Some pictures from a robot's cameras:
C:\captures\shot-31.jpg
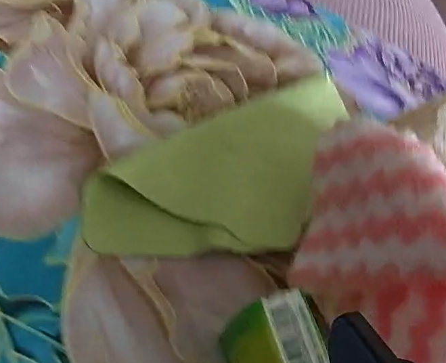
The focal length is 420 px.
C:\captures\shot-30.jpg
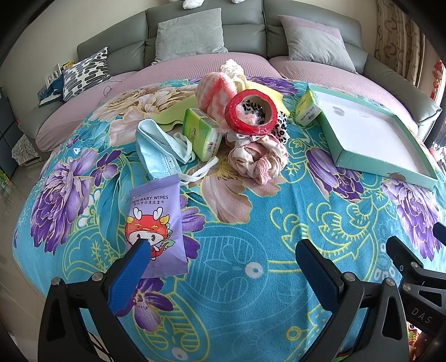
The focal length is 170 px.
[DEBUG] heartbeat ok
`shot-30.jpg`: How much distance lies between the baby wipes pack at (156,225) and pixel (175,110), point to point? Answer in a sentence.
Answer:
The baby wipes pack at (156,225) and pixel (175,110) are 0.223 m apart.
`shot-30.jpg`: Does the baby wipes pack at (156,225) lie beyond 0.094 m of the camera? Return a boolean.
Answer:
true
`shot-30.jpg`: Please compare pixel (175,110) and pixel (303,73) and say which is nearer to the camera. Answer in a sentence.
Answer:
Between pixel (175,110) and pixel (303,73), the one closer to the camera is pixel (175,110).
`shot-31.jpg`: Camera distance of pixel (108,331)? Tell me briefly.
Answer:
The range from the camera to pixel (108,331) is 0.154 m.
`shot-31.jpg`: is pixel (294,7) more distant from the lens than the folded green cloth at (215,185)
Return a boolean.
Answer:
true
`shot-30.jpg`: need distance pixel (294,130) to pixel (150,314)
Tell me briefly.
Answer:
As the crow flies, pixel (294,130) to pixel (150,314) is 0.299 m.
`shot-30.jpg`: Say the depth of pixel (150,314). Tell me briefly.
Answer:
By my estimate, pixel (150,314) is 0.110 m from the camera.
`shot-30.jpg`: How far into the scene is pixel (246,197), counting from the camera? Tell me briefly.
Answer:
The distance between the lens and pixel (246,197) is 0.175 m.
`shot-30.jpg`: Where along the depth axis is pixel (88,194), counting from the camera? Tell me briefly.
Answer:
Looking through the camera, pixel (88,194) is about 0.191 m away.
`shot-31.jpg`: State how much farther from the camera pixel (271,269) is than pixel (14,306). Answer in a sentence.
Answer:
The depth of pixel (271,269) exceeds that of pixel (14,306) by 0.048 m.
